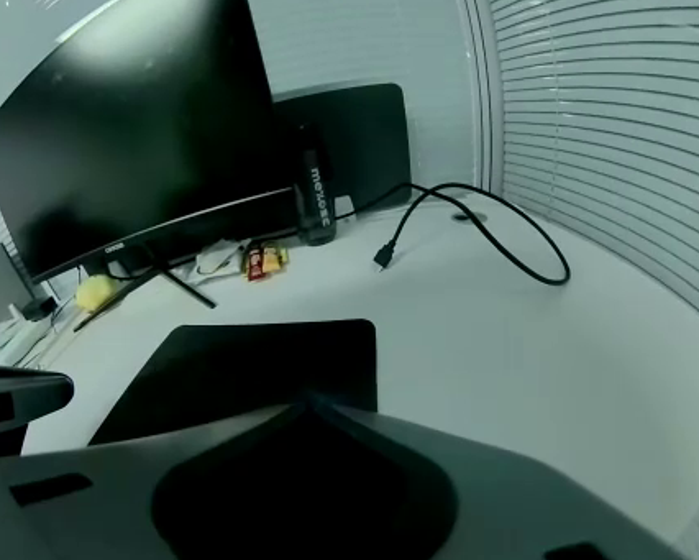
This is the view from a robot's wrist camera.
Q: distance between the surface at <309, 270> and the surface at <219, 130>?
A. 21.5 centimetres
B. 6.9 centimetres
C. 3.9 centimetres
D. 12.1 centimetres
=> A
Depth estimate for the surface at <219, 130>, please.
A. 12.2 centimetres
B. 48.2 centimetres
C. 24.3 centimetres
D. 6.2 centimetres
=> C
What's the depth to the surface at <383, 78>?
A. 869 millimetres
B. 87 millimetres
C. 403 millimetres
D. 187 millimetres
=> C
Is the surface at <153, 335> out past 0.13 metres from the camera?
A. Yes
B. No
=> A
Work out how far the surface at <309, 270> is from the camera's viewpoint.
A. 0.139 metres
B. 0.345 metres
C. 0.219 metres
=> B
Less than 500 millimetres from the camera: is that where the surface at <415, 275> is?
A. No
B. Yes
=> B
